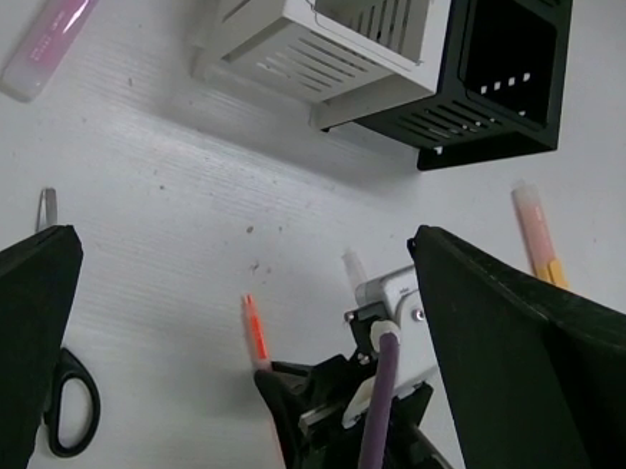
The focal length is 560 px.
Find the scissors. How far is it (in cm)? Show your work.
Position in the image: (68, 370)
Edges: (62, 456), (83, 367)
Apparent size = √((83 − 62)² + (456 − 367)²) = 91 px
Physical size ≈ 5.1 cm
Depth = focal length × physical size ÷ apparent size = 560 × 5.1 ÷ 91 = 31.4 cm
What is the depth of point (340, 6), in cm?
41.1
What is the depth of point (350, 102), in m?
0.390
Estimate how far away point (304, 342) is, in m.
0.413
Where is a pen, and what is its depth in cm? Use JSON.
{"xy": [539, 231], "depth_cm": 52.7}
